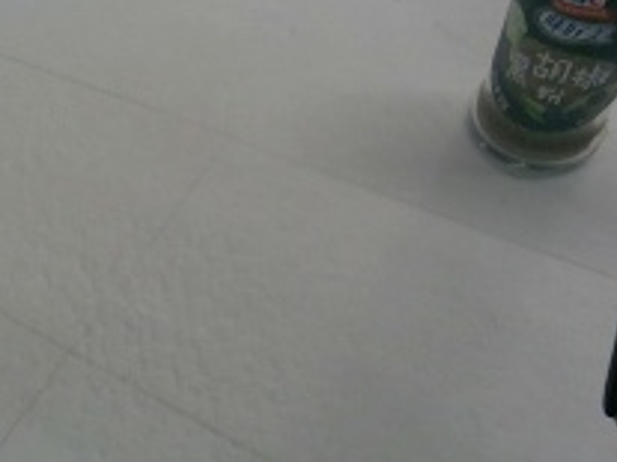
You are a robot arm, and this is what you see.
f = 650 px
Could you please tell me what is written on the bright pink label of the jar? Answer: The jar's label is not bright pink; it is mostly dark green.
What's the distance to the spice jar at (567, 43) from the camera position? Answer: 0.181m
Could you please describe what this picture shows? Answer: A small glass jar with a dark green label stands near the top right of a pale, tile-patterned surface, with a bit of a black object at the right edge.
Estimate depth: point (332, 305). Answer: 0.193m
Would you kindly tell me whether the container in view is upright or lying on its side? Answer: Upright
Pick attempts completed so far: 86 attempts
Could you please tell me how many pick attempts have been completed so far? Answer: 86 attempts
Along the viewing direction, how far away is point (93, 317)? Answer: 0.188m
